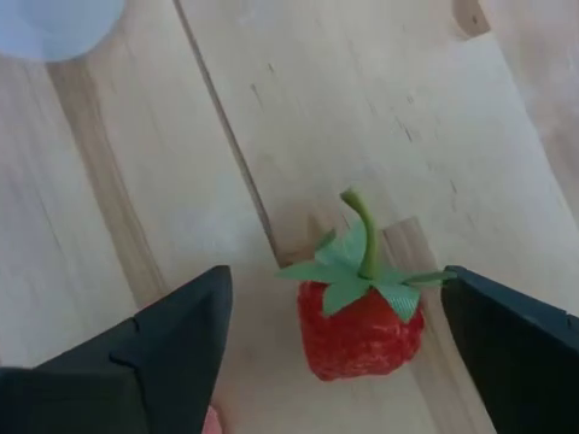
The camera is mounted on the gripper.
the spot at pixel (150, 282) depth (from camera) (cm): 12.0
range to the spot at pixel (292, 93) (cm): 12.0
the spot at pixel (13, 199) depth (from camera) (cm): 12.3
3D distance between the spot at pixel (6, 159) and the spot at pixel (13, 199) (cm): 1.2
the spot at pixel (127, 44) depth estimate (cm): 12.3
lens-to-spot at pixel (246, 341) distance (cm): 11.7
